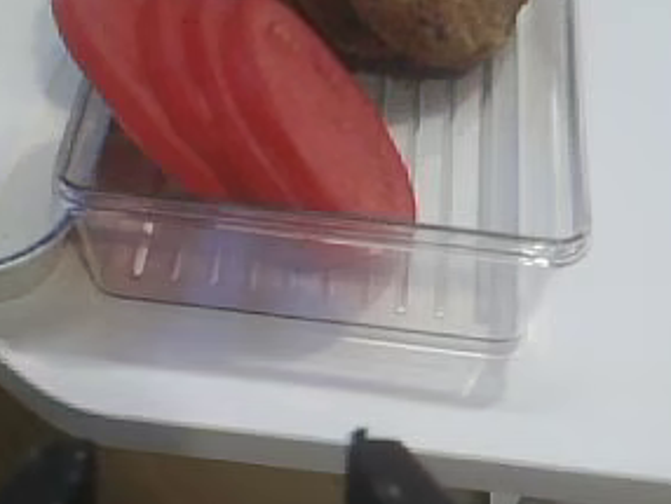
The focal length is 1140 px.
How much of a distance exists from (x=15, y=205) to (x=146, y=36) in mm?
72

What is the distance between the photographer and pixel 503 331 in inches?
12.96

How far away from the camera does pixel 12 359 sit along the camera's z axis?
1.033 ft

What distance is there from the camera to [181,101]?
11.98 inches

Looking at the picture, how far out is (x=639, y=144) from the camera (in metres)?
0.382

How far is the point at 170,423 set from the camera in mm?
309

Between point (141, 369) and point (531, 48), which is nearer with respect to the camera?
point (141, 369)

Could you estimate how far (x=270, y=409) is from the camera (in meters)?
0.314

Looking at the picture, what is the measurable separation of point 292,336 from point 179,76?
0.081m

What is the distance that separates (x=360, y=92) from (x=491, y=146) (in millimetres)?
48

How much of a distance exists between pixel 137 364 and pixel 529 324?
0.114 meters

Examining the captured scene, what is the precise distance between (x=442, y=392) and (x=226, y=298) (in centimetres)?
6.7

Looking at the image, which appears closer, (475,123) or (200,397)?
(200,397)

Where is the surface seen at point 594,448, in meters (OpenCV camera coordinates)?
(0.069, 0.053, 0.315)

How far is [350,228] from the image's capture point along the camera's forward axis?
0.971ft

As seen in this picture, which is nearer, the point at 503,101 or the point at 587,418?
the point at 587,418

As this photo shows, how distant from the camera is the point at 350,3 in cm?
35.1

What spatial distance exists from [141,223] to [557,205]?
0.125 metres

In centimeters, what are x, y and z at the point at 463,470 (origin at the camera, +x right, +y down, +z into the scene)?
(3.4, 5.9, 31.2)

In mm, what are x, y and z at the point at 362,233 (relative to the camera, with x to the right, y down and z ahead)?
(7, -5, 298)

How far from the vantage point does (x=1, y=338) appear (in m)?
0.318
